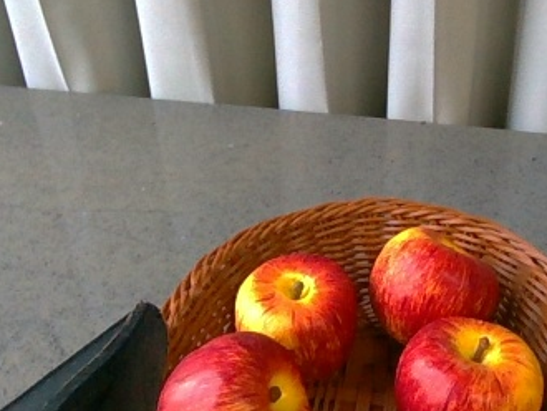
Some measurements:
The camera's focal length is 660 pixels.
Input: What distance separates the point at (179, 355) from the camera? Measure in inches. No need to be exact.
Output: 14 in
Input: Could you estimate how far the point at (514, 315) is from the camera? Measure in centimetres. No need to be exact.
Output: 39 cm
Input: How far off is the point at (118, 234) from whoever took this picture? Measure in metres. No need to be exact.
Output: 0.56 m
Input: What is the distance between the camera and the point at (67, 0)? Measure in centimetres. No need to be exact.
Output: 72 cm
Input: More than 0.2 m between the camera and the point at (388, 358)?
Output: Yes
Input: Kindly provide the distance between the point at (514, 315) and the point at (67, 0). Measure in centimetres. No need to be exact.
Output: 57 cm
